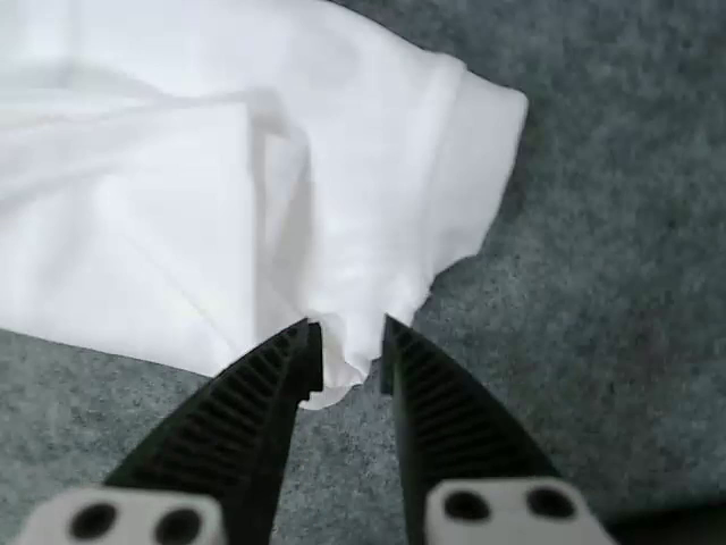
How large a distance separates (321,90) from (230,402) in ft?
0.295

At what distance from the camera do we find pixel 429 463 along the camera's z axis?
0.279ft

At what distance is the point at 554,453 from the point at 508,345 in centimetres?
5.3

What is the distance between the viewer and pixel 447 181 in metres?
0.148

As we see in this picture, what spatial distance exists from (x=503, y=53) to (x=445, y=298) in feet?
0.251

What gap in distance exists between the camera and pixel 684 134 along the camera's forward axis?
0.487 feet

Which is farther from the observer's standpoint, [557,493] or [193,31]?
[193,31]

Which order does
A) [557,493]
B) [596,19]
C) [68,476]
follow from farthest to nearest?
[68,476] > [596,19] > [557,493]

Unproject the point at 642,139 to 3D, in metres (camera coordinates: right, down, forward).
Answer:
(0.082, -0.036, 0.149)

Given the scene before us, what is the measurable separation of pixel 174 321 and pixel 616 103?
0.146 meters

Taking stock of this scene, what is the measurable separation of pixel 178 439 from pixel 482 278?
111 millimetres

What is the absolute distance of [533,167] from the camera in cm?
15.4

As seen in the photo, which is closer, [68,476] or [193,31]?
[193,31]

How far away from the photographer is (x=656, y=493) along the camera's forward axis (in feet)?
0.667

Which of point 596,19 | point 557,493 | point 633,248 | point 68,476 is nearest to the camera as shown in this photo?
point 557,493

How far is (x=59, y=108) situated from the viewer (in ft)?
0.486

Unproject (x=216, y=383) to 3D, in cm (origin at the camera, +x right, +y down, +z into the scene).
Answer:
(-2.9, 2.4, 10.5)

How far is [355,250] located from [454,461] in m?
0.079

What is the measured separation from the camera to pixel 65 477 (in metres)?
0.215

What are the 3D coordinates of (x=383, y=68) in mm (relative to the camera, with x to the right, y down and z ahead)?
(8, -54, 143)

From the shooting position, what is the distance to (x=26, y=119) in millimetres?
151

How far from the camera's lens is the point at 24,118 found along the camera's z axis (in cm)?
15.1
